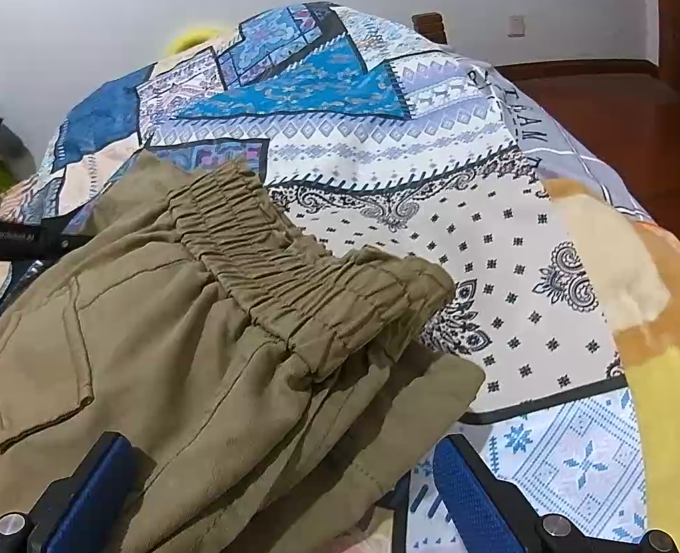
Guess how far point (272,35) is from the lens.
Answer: 618 millimeters.
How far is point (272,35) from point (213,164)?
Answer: 405 millimeters.
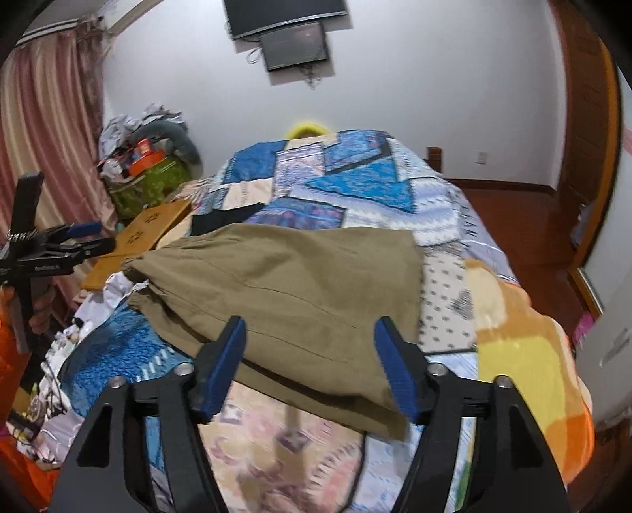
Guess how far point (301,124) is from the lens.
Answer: 1428 millimeters.
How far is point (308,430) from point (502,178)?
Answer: 2128 millimeters.
